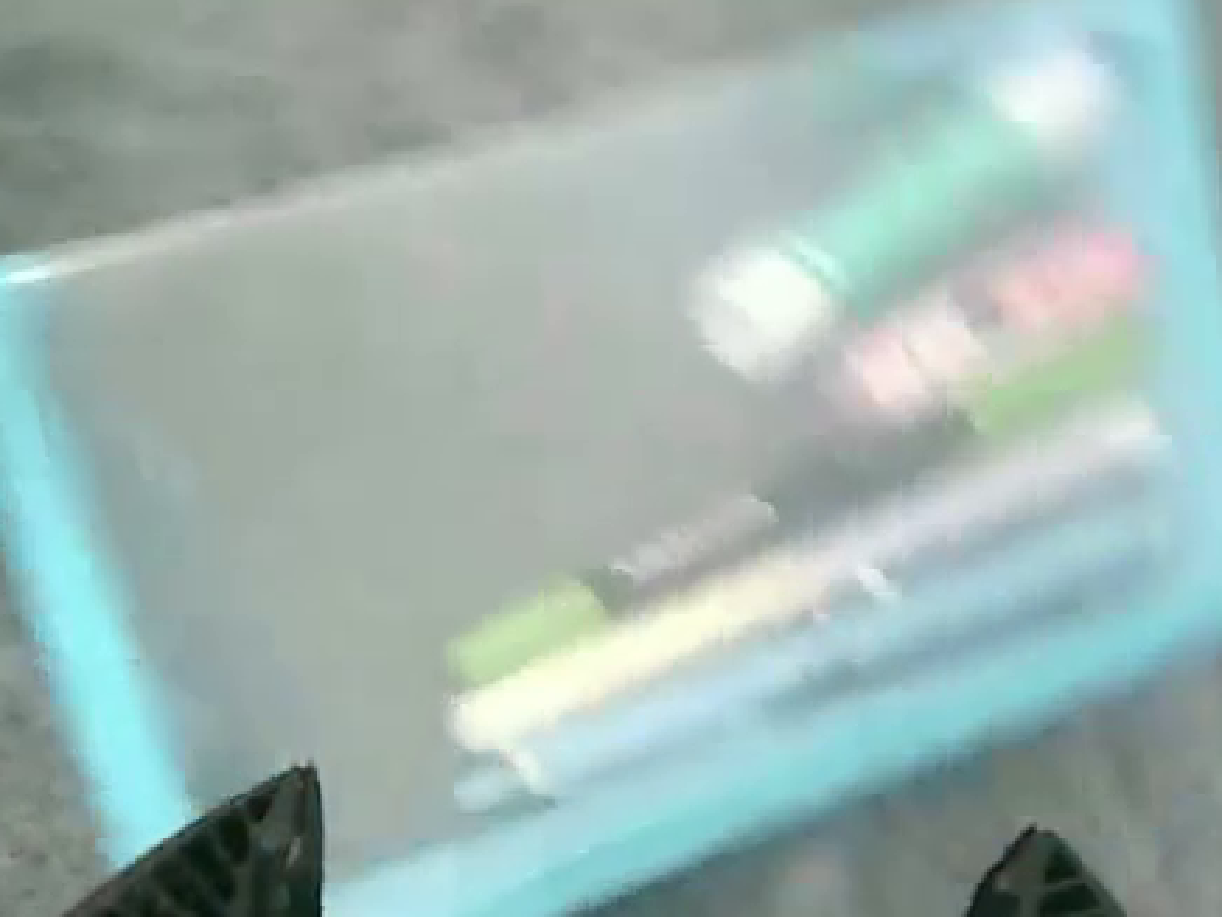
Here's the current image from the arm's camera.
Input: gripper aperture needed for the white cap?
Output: approx. 24 mm
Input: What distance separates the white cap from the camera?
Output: approx. 228 mm
